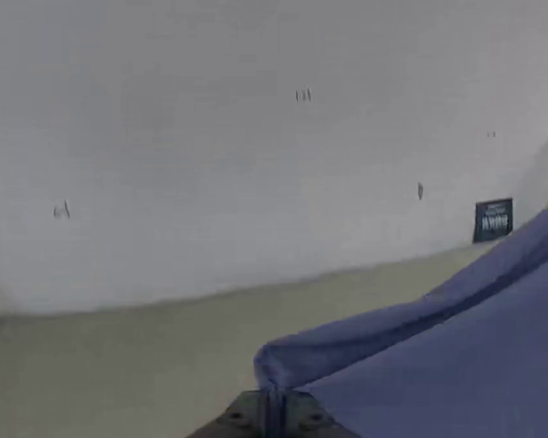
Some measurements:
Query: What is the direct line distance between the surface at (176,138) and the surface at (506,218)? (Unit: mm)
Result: About 1079 mm.
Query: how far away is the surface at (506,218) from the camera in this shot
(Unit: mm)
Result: About 1113 mm.
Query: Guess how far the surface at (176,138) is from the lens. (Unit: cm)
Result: About 85.1 cm.
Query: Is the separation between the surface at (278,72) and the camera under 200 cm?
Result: Yes.
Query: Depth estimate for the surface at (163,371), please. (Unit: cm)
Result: About 65.1 cm.
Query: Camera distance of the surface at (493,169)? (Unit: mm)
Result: About 1052 mm.
